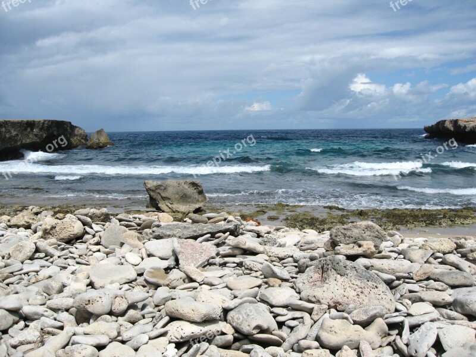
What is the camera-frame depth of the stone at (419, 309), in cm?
486.3
